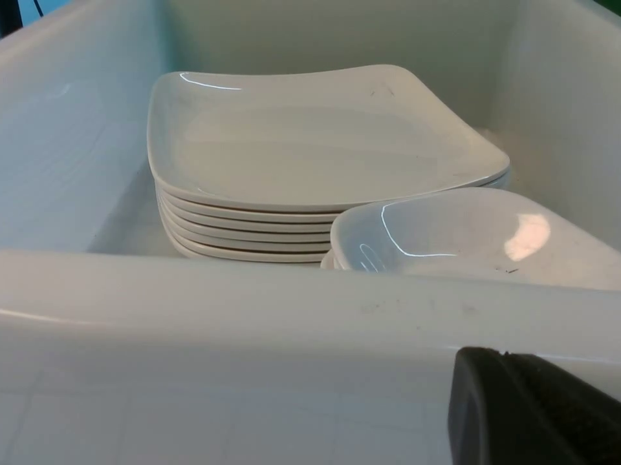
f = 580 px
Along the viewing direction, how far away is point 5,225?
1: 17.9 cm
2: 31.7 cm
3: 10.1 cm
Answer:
2
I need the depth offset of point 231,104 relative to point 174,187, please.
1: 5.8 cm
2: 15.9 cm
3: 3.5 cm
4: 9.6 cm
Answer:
2
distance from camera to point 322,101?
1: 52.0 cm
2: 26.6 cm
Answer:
1
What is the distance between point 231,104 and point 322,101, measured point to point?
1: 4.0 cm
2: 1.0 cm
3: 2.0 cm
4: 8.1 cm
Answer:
4
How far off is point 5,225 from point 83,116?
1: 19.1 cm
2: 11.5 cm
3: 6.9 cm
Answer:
2
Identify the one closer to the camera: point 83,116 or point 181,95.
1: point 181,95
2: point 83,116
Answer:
2
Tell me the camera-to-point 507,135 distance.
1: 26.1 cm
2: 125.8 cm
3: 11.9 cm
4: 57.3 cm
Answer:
4
